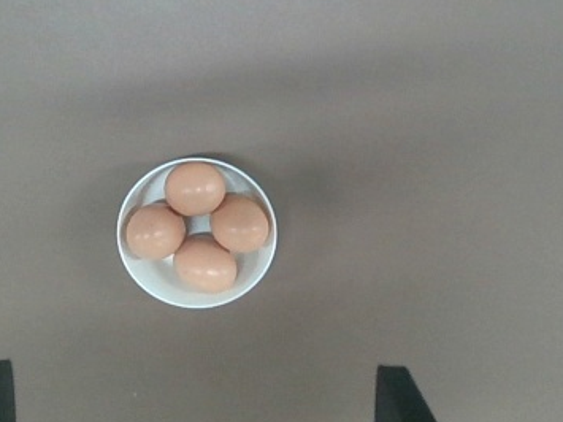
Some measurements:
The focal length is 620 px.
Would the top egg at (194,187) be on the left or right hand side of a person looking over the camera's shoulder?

left

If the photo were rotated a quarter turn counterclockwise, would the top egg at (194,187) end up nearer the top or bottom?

bottom

